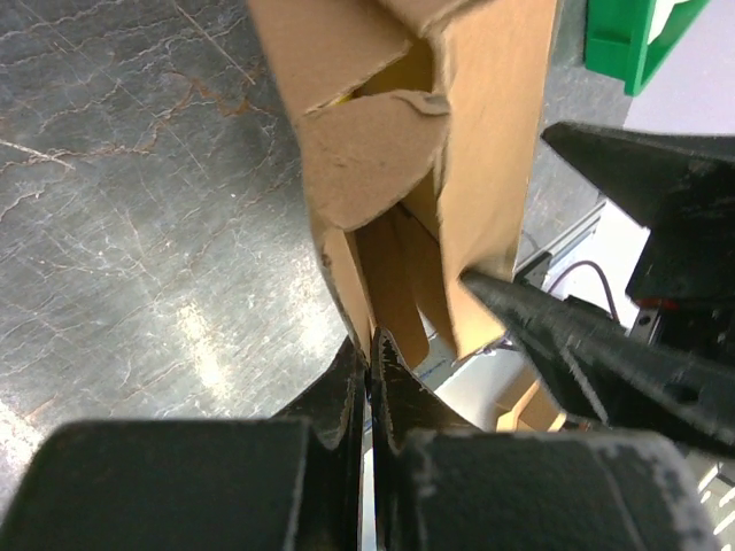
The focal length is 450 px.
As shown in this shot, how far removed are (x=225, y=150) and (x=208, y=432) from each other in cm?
21.3

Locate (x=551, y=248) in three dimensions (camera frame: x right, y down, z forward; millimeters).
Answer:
(273, -43, 691)

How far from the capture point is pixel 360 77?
9.9 centimetres

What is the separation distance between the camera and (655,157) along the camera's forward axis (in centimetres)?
18.3

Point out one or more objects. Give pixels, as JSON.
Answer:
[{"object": "box", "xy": [459, 162]}]

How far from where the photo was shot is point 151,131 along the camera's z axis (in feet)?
0.634

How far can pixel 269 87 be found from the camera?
0.224 m

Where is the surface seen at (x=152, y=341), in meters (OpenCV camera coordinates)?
(-0.121, 0.035, 0.244)

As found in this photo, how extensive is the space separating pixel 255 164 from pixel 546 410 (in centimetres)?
85.7

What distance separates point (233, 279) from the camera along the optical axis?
0.265 metres

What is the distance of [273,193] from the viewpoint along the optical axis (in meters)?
0.257

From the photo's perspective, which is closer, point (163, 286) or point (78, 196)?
point (78, 196)

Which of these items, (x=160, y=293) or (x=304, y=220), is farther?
(x=304, y=220)

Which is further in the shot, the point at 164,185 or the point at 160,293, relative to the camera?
the point at 160,293

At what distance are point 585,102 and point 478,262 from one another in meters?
0.448

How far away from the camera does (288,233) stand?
0.280 metres

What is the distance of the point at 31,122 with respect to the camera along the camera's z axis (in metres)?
0.162

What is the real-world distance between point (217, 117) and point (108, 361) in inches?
5.35
